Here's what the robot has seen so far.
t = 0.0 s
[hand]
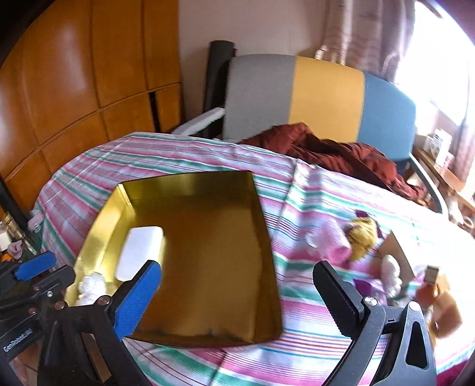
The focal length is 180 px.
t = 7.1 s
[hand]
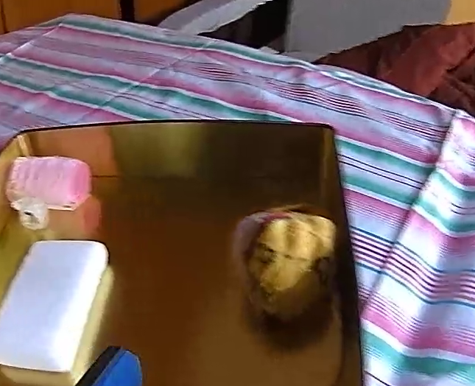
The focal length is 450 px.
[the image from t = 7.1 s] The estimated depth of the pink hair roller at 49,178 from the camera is 34.8 centimeters.
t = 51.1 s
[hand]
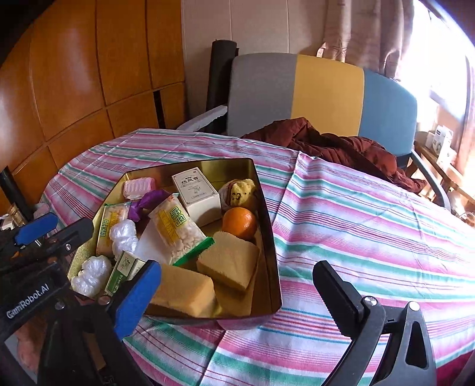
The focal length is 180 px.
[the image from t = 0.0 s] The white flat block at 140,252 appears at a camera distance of 23.7 centimeters.
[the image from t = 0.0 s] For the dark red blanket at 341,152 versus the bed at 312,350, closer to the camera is the bed.
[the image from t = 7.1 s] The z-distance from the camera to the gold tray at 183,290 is 29.0 centimeters.
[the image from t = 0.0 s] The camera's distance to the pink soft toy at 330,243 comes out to 22.7 centimeters.
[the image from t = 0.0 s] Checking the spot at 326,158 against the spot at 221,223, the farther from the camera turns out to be the spot at 326,158.
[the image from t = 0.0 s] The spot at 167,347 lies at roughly 16.0 centimeters from the camera.
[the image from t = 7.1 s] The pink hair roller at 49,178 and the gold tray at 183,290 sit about 15.1 centimeters from each other.
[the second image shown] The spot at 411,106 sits 45.7 centimeters from the camera.
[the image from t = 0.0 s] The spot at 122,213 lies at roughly 32.7 centimeters from the camera.
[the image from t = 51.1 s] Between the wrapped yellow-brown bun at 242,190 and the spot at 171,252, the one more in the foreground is the spot at 171,252.
